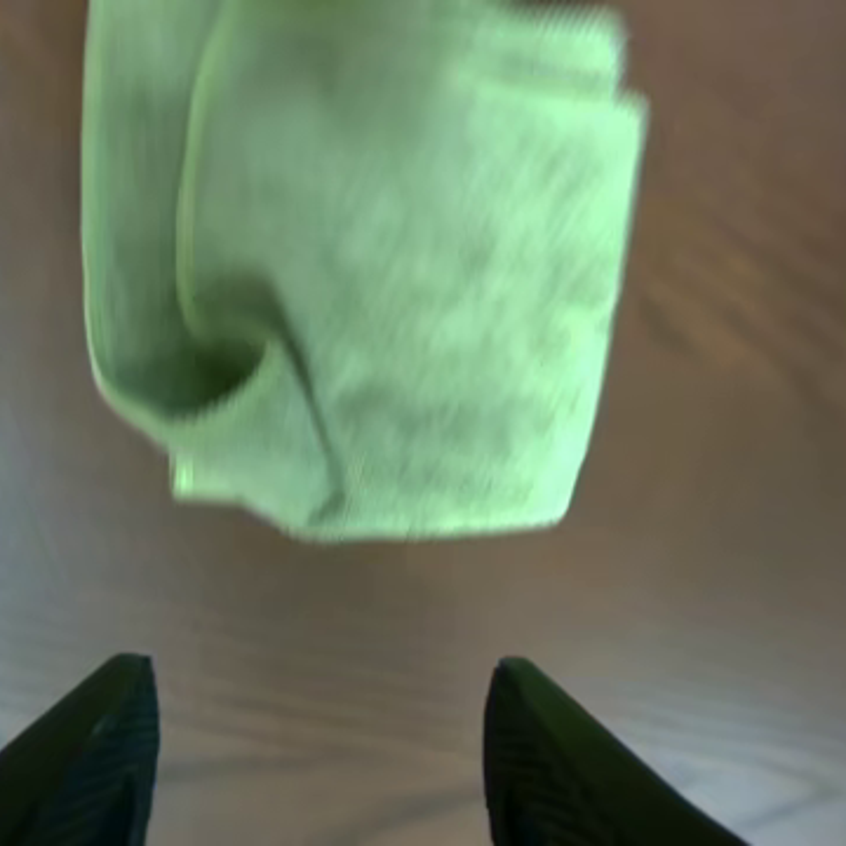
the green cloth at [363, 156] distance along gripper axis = 157 mm
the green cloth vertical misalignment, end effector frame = 45 mm up
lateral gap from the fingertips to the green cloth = 14 mm to the right
